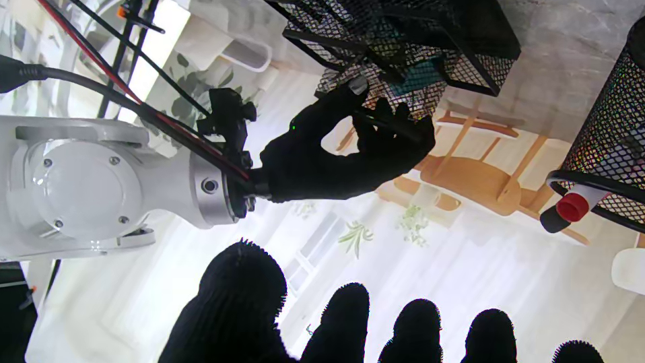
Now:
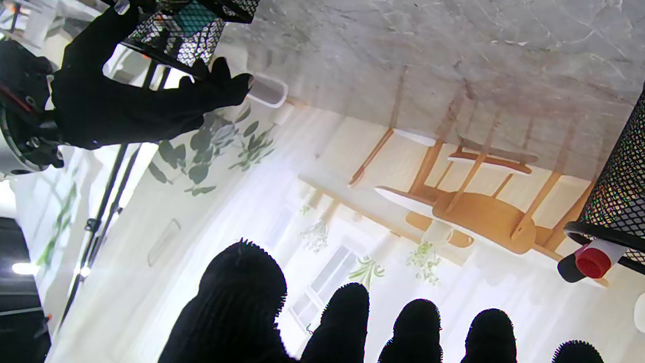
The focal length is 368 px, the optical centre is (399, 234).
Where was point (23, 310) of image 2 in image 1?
[5, 285]
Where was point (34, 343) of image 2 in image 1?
[20, 314]
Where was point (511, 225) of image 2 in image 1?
[497, 187]
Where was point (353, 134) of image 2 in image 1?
hidden
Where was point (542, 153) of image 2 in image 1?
[529, 115]
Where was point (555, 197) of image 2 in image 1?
[540, 160]
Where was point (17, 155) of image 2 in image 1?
moved
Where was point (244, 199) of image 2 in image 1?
hidden
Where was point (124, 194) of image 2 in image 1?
hidden
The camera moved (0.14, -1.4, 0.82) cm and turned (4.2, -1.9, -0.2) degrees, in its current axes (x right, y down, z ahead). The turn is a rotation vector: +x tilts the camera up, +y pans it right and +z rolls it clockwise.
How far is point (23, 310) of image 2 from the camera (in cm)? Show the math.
Same point in image 1: (5, 285)
Lens distortion: too large to triangulate
Depth ≈ 221.8 cm
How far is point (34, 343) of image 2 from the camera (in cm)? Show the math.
Same point in image 1: (20, 314)
Lens distortion: too large to triangulate
Depth ≈ 217.1 cm
